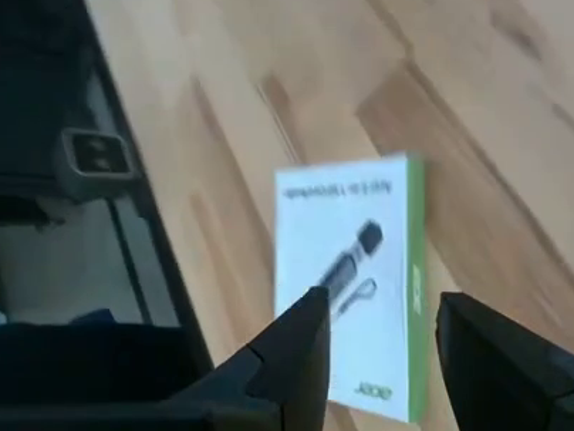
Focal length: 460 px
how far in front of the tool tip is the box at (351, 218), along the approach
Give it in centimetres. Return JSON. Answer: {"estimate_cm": 11.2}
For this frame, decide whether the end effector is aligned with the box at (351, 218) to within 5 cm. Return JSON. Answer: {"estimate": true}
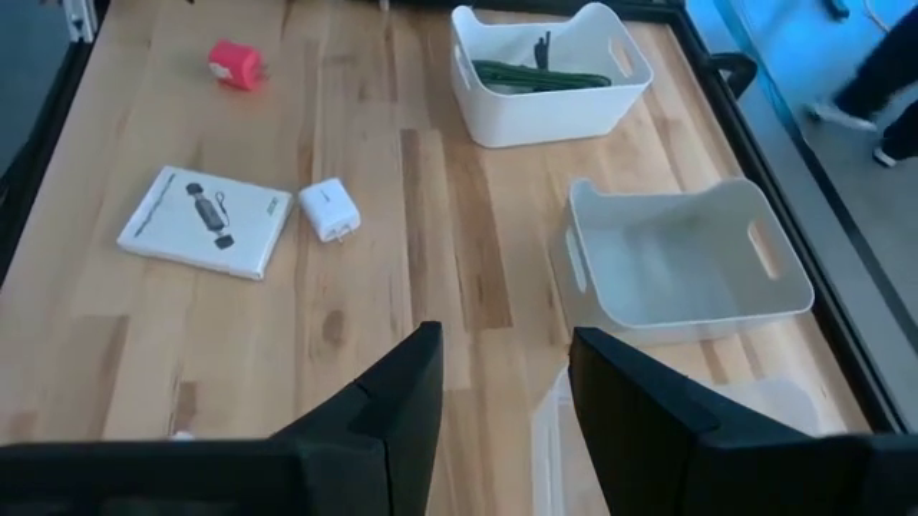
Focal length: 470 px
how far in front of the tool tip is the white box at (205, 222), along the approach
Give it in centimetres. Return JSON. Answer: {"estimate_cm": 28.0}
